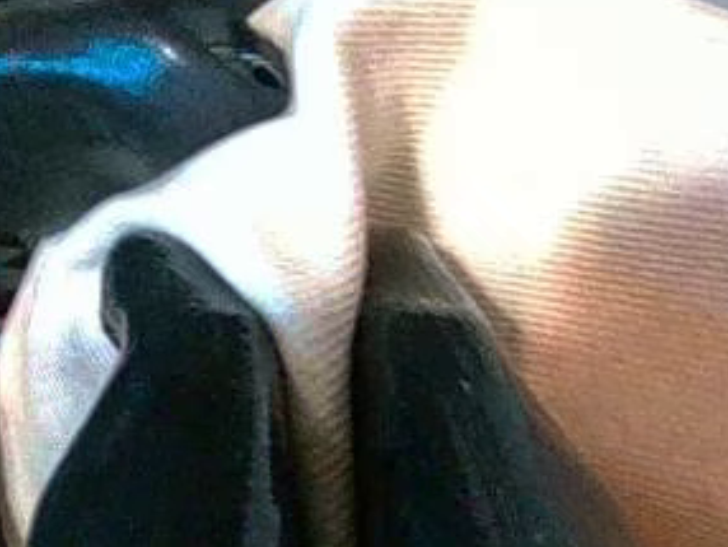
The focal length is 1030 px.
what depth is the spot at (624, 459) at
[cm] approximately 9.0 cm
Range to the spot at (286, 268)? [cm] approximately 7.5 cm
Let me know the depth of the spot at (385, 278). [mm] approximately 79 mm
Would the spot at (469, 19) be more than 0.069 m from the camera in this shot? yes
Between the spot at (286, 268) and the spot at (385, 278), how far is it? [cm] approximately 0.8 cm
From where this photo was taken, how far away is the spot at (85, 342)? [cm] approximately 8.8 cm
